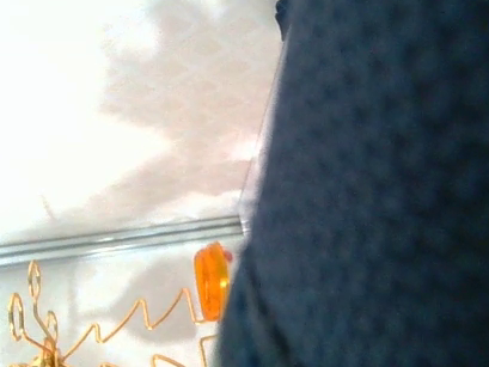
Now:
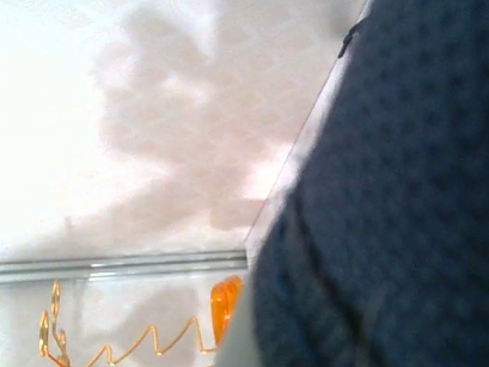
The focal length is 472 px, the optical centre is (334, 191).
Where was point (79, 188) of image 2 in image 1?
[45, 162]
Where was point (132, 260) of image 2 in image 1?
[122, 234]
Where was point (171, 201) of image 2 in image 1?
[149, 169]
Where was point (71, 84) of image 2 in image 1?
[0, 43]
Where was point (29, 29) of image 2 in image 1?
out of view
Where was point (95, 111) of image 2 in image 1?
[37, 74]
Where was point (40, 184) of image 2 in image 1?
[1, 161]
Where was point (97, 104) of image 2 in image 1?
[38, 65]
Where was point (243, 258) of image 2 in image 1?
[239, 224]
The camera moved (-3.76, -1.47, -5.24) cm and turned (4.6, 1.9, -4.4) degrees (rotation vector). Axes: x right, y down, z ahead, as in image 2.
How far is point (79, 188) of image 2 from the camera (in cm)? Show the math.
In image 1: (45, 162)
Lens distortion: small
Corrected for the turn = (45, 162) rotated by (-4.6, -1.9, 4.4) degrees = (26, 177)
Shift in x = 26 - 79 = -53 px
Pixels from centre = 26 - 334 = -308 px
Depth = (focal length * move right - pixels from centre * move ahead) / shift = (472 * (-3.76) - (-308) * (-5.24)) / (-53) = (-1774.72 - 1613.92) / (-53) = -3388.64 / (-53) = 63.9 cm
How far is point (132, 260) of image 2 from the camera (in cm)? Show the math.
In image 1: (122, 234)
Lens distortion: small
Corrected for the turn = (122, 234) rotated by (-4.6, -1.9, 4.4) degrees = (97, 256)
Shift in x = 97 - 132 = -35 px
Pixels from centre = 97 - 334 = -237 px
Depth = (focal length * move right - pixels from centre * move ahead) / shift = (472 * (-3.76) - (-237) * (-5.24)) / (-35) = (-1774.72 - 1241.88) / (-35) = -3016.6 / (-35) = 86.2 cm
